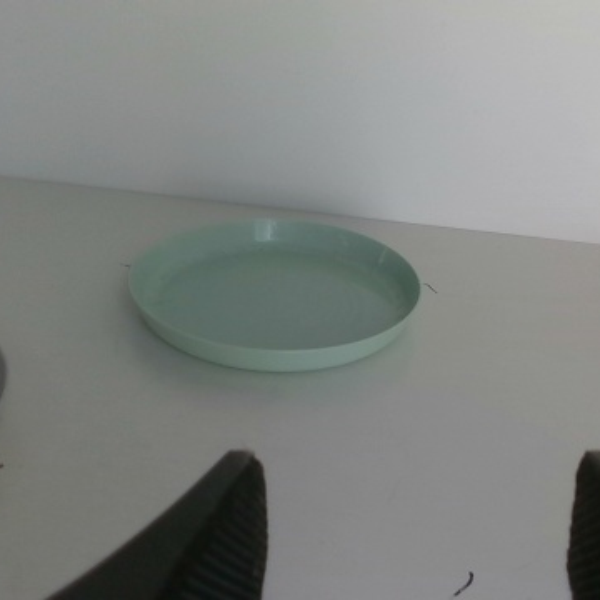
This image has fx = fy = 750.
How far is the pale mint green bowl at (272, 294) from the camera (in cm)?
46.8
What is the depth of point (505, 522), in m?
0.337
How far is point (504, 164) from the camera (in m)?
0.621
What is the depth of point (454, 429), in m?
0.394
